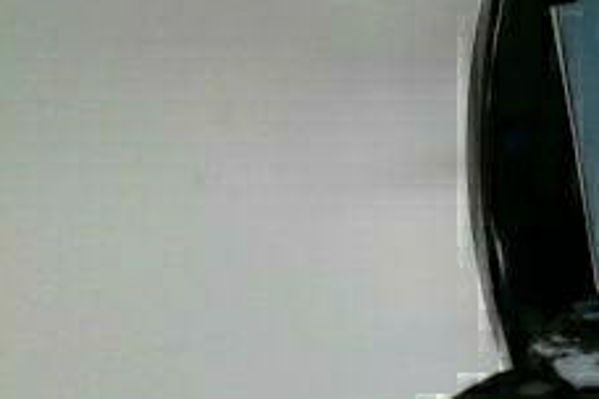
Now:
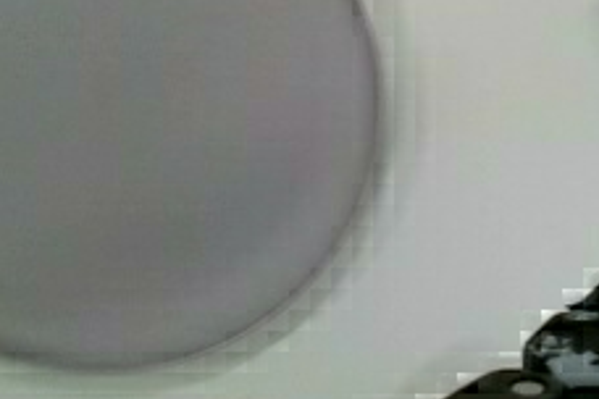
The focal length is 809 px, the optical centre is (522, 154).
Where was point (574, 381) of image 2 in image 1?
on the gripper
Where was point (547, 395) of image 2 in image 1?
on the gripper
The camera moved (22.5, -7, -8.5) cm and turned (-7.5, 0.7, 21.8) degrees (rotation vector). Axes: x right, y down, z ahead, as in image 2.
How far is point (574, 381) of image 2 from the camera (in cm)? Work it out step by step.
Same point in image 1: it moves with the camera, so can't triangulate
Estimated depth ≈ 11.1 cm
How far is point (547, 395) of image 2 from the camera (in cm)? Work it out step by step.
Same point in image 1: it moves with the camera, so can't triangulate
Estimated depth ≈ 10.7 cm
